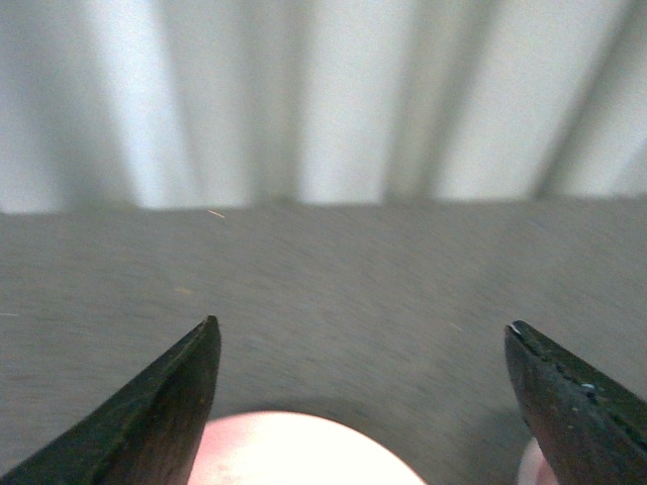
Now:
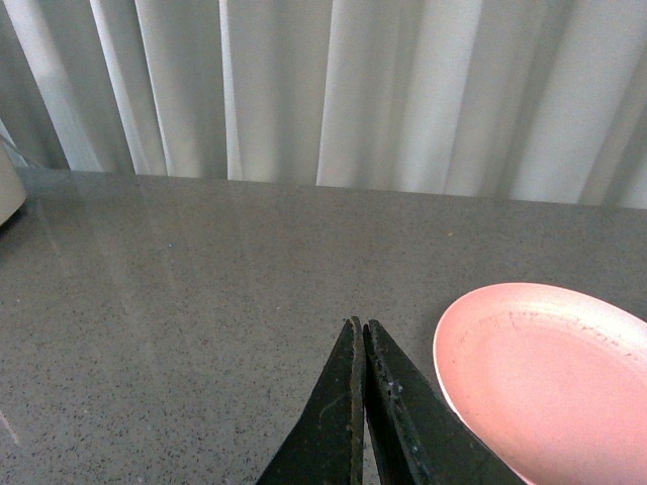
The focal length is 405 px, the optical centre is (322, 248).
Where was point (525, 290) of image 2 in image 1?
[234, 426]
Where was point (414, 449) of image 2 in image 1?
on the gripper
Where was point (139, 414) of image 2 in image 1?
out of view
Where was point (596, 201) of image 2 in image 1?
[399, 195]
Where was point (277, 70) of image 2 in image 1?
out of view
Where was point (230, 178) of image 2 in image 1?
out of view
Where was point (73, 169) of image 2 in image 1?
out of view
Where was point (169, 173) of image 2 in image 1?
out of view
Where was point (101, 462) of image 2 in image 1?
out of view
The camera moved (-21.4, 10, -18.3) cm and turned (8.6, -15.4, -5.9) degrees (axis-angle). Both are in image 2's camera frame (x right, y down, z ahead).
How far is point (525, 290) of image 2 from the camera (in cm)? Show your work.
Same point in image 1: (234, 426)
Lens distortion: small
Without the rotation = (234, 426) rotated by (-8.6, 15.4, 5.9) degrees = (320, 493)
Disparity in x = 320 − 525 = -205 px
Pixels from centre = 320 − 322 = -2 px
Depth = (focal length × move right − pixels from centre × move ahead) ÷ disparity = (405 × (-21.4) − (-2) × (-18.3)) ÷ (-205) = (-8667 − 36.6) ÷ (-205) = -8703.6 ÷ (-205) = 42.5 cm
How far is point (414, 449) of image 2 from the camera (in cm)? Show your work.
Same point in image 1: it moves with the camera, so can't triangulate
Estimated depth ≈ 6.1 cm
